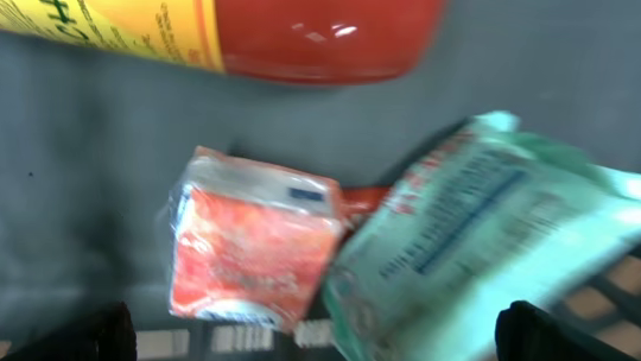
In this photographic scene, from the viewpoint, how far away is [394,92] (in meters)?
0.15

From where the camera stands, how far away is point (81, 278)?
6.66 inches

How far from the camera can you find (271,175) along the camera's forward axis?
0.15m

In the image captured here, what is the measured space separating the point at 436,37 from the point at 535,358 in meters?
0.11

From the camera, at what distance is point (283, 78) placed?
9.9cm

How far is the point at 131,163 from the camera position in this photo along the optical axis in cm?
15.1

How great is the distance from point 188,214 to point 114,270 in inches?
2.89

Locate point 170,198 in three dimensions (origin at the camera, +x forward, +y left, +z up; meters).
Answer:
(0.159, 0.062, -0.008)

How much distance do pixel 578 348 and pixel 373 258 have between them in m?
0.09

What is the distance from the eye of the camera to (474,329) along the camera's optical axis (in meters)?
0.12

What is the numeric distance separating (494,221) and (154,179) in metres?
0.13

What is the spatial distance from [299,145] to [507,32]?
92 millimetres

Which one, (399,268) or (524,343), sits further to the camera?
(399,268)

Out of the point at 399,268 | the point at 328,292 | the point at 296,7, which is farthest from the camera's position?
the point at 328,292

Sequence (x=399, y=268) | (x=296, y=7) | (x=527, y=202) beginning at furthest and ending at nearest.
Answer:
(x=399, y=268) > (x=527, y=202) > (x=296, y=7)

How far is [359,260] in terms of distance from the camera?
6.22 inches

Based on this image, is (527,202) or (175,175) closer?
(527,202)

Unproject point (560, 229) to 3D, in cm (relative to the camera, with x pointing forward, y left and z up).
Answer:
(11.5, -7.3, -1.5)

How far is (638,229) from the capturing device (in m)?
0.11

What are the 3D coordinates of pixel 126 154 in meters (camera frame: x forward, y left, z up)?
(0.149, 0.075, 0.010)

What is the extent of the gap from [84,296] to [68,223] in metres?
0.04

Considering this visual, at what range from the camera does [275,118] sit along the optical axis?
15.1 cm

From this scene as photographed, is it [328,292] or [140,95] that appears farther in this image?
[328,292]
